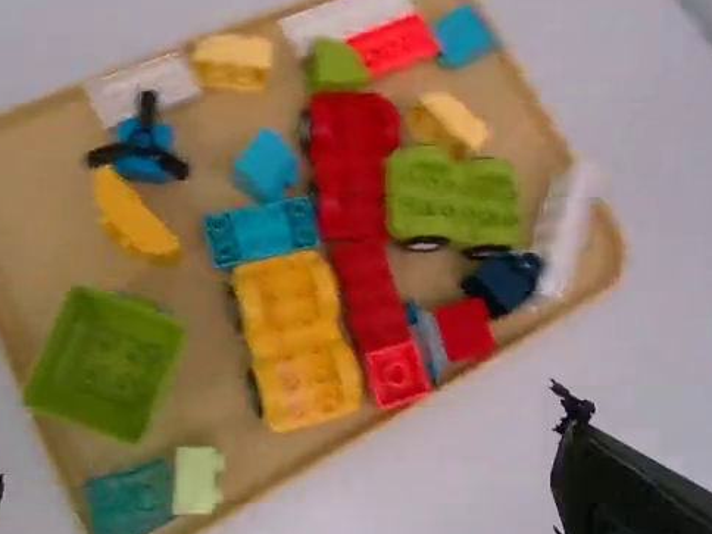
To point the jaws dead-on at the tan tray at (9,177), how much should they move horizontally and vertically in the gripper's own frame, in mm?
Left by 157 millimetres; down by 39 millimetres
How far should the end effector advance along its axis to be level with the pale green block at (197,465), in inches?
6 inches
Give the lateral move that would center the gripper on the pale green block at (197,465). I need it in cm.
Left by 4 centimetres
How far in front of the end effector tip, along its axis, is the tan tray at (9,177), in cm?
26 centimetres
